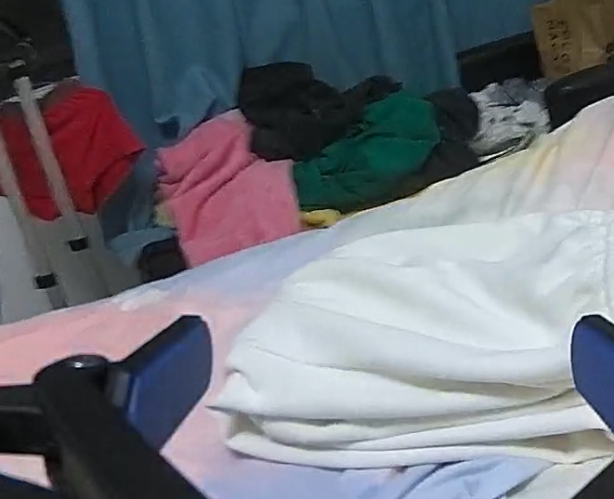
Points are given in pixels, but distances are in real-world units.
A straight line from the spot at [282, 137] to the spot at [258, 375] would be 3.7ft long.
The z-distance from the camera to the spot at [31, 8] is 5.8ft.
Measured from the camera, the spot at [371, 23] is 5.9ft away.
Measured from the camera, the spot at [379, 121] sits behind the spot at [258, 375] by 3.2ft.
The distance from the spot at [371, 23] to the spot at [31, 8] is 3.2ft.
